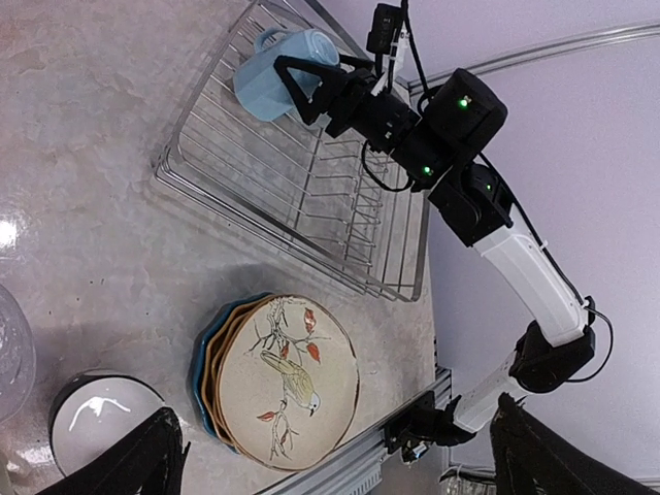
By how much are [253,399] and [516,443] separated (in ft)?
1.058

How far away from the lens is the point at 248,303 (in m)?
0.390

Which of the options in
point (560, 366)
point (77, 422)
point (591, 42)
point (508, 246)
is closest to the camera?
point (77, 422)

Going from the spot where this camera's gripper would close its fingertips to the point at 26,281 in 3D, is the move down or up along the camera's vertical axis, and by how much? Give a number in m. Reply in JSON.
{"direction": "up", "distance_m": 0.022}

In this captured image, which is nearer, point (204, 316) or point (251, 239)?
point (204, 316)

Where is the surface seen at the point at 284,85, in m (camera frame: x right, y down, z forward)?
(-0.049, -0.171, 0.355)

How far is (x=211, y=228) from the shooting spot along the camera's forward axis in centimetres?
40.0

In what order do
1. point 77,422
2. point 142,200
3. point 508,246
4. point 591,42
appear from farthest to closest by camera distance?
1. point 591,42
2. point 508,246
3. point 142,200
4. point 77,422

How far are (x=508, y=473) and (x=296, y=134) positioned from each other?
50.3cm

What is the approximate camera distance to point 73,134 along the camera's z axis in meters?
0.279

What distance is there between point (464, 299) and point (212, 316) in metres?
0.643

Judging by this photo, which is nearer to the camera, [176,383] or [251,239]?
[176,383]

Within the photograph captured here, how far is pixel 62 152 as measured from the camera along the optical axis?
0.888 ft

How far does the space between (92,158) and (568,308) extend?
554mm

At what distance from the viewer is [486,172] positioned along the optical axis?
1.199 ft

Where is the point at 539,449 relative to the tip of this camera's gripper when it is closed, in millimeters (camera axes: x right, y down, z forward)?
(47, -4, -28)

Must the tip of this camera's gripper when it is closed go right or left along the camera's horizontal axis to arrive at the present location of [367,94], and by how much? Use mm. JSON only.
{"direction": "right", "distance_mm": 35}

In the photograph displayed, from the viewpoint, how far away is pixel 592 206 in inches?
25.01

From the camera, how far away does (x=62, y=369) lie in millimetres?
255

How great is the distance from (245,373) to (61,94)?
34.3 centimetres

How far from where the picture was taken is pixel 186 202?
0.376 m

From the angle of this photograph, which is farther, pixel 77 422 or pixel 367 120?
pixel 367 120

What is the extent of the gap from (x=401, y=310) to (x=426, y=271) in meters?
0.150

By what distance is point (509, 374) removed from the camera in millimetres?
477

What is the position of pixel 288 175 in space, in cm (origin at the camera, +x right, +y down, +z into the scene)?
(-5.9, -10.0, 49.7)

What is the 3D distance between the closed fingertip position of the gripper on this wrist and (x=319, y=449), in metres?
0.344

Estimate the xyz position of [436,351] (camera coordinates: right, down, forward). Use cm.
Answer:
(25.0, 24.3, 81.7)
